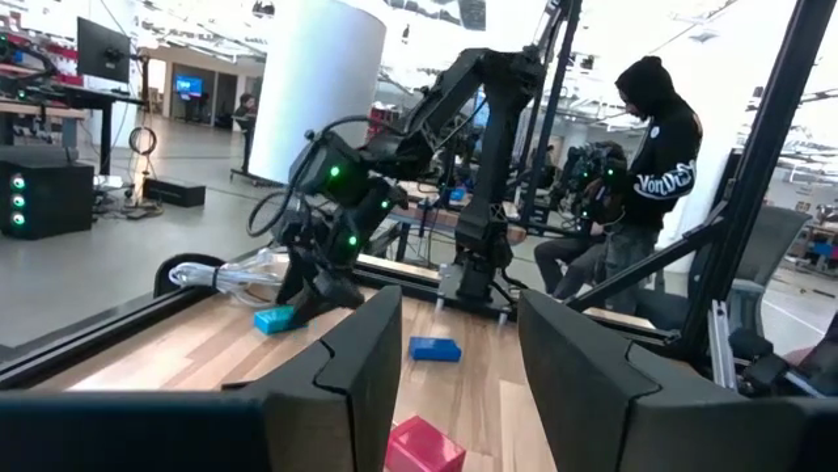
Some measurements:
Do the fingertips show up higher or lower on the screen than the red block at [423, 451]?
Higher
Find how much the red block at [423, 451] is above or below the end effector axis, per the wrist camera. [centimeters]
Down: 21.9 centimetres
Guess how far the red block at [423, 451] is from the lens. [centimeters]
33.8 centimetres
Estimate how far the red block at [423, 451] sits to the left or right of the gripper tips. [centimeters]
Left: 0.9 centimetres
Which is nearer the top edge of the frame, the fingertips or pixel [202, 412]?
The fingertips
